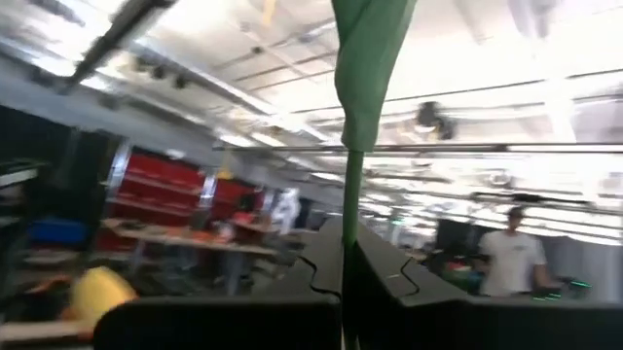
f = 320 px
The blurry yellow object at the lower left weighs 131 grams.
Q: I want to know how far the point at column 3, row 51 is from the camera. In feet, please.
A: about 12.0 ft
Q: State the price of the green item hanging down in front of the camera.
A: can't tell from the photo
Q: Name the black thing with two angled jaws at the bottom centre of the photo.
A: a gripper
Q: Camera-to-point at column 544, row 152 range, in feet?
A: about 11.0 ft
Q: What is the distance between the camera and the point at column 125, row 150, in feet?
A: about 12.9 ft
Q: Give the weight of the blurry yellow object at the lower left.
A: 131 grams
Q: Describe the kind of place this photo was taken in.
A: a large indoor workshop or lab
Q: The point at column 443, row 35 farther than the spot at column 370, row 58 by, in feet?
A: about 10.3 ft
